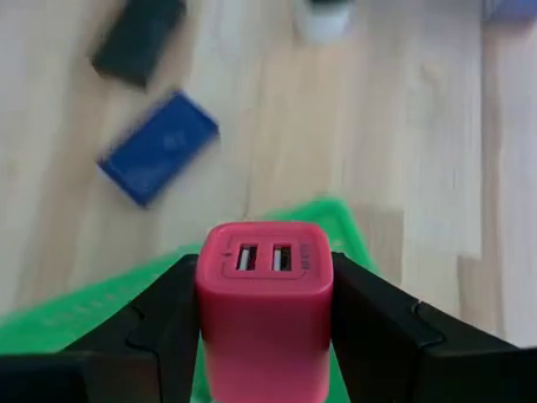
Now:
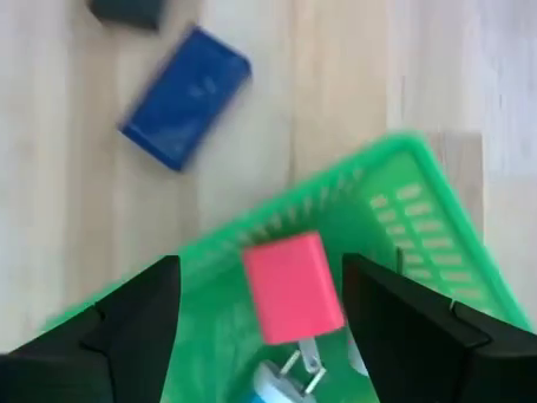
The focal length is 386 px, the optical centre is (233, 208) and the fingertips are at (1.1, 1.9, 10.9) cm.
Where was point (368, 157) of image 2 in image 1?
[302, 214]
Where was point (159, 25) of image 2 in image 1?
[147, 83]
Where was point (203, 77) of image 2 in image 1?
[178, 131]
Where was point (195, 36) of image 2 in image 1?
[176, 98]
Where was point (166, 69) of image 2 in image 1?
[149, 120]
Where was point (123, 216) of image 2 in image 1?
[87, 237]
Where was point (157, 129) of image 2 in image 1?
[131, 167]
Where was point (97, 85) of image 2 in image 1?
[84, 124]
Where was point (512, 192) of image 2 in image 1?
[425, 262]
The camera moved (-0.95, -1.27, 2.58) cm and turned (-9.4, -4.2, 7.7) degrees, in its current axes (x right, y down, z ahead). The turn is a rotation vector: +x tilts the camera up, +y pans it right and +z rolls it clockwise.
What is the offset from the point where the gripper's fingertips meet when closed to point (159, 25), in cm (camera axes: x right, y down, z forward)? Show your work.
Same point in image 1: (147, 83)
Lens distortion: small
With the camera's turn undone = (147, 83) rotated by (9.4, 4.2, -7.7) degrees = (150, 23)
Disparity in x = 150 - 159 = -9 px, too small to triangulate
Depth by eye ≈ 19.7 cm
Right of the camera = (x - centre x) × depth / focal length = (159 - 233) × 19.7 / 386 = -3.8 cm
Down from the camera = (y - centre y) × depth / focal length = (25 - 208) × 19.7 / 386 = -9.3 cm
From the fingertips = (right, down, depth) - fingertips = (-3.8, -9.3, 19.7) - (1.1, 1.9, 10.9) = (-4.9, -11.2, 8.8) cm
Would the fingertips close on that exact spot? no
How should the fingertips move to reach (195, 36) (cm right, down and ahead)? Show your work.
Same point in image 1: (176, 98)
Lens distortion: small, but there's too little parallax to triangulate reliably
Depth by eye ≈ 18.3 cm
Right of the camera = (x - centre x) × depth / focal length = (195 - 233) × 18.3 / 386 = -1.8 cm
Down from the camera = (y - centre y) × depth / focal length = (36 - 208) × 18.3 / 386 = -8.2 cm
From the fingertips = (right, down, depth) - fingertips = (-1.8, -8.2, 18.3) - (1.1, 1.9, 10.9) = (-2.9, -10.1, 7.4) cm
Would the fingertips close on that exact spot? no
